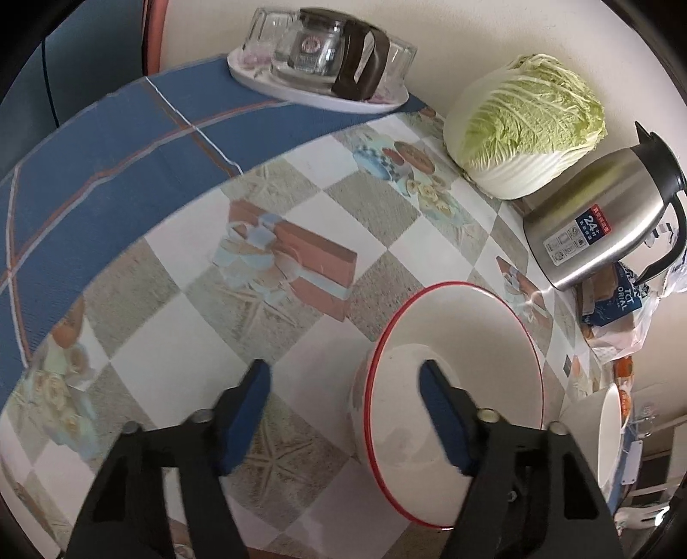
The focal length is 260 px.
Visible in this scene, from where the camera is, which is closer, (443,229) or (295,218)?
(295,218)

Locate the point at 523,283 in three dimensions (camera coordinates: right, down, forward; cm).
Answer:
(19.9, -1.3, 23.9)

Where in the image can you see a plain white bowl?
(610, 434)

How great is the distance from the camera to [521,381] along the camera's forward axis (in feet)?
0.39

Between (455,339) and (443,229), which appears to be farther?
(443,229)

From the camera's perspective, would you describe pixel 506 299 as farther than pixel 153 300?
Yes

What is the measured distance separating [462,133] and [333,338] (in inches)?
9.80

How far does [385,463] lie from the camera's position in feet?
0.43

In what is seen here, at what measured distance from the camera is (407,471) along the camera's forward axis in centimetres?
13.2

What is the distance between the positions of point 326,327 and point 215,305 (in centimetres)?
6.4

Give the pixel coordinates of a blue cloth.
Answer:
[107,164]

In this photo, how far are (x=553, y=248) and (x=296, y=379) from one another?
0.33 m

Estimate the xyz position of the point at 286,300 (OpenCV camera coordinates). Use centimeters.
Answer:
(-3.2, 0.3, 14.9)

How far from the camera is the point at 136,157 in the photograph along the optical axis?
0.479 feet

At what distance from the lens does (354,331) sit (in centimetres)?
15.5

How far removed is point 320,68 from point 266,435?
0.35 meters

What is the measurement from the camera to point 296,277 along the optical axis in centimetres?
15.6

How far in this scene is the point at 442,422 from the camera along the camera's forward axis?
3.42 inches

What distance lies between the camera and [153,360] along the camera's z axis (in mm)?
110
